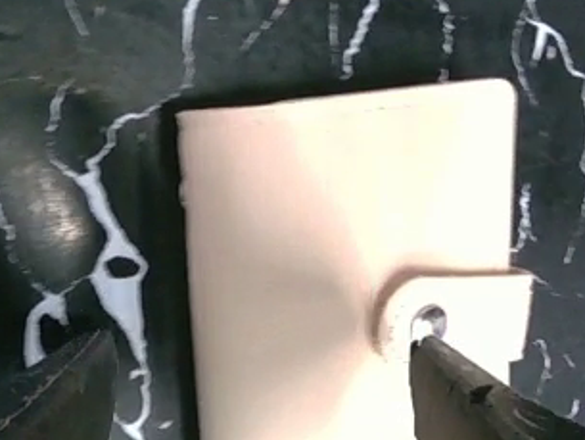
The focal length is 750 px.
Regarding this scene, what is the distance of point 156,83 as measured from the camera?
14.4 cm

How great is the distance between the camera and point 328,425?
0.528ft

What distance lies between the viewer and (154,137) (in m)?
0.146

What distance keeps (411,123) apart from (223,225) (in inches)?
1.75

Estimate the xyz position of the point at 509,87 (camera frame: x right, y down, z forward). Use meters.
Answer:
(0.047, -0.029, 0.165)

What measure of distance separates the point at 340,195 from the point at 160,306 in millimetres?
44

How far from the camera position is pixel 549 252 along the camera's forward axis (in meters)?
0.205

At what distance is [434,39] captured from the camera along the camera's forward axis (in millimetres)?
172

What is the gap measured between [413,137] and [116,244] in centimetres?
6.4

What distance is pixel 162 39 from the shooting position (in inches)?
5.62

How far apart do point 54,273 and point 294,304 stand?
0.156 feet

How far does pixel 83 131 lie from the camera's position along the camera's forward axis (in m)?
0.139

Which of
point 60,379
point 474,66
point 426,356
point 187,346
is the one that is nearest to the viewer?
point 60,379

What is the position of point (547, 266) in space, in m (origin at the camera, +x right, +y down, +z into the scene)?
(0.069, 0.013, 0.206)

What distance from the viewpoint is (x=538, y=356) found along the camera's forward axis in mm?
211

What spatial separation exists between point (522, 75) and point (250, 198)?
0.275ft

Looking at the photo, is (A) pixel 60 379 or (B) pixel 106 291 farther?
(B) pixel 106 291

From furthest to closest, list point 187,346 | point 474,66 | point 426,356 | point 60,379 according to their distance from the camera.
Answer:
point 474,66
point 187,346
point 426,356
point 60,379

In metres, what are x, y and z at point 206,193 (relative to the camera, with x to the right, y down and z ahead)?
(-0.016, -0.005, 0.141)

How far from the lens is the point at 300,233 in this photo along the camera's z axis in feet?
0.487

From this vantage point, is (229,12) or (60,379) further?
(229,12)

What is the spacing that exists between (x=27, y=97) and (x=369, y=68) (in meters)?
0.073

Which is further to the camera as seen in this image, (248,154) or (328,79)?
(328,79)
